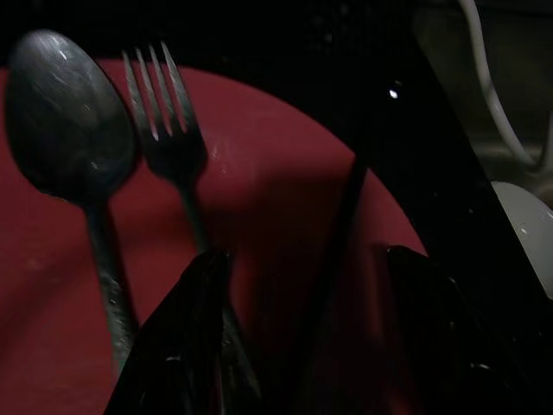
(1) dist the fork at x=163, y=121 to the spoon at x=69, y=111? A rough figure will do.
Solution: 3 centimeters
(2) Range to the spoon at x=69, y=111?
Options: 3 centimeters | 8 centimeters | 12 centimeters | 5 centimeters
Solution: 12 centimeters
(3) The surface at x=262, y=194 is how far from the camera?
Options: 1 centimeter | 13 centimeters | 3 centimeters | 6 centimeters
Solution: 13 centimeters
(4) which is nearer, the chopstick at x=333, y=260 or the surface at x=226, y=352
Options: the surface at x=226, y=352 | the chopstick at x=333, y=260
Solution: the surface at x=226, y=352
(5) Give me the depth of the fork at x=163, y=121.
Options: 21 centimeters | 13 centimeters | 5 centimeters | 8 centimeters
Solution: 13 centimeters
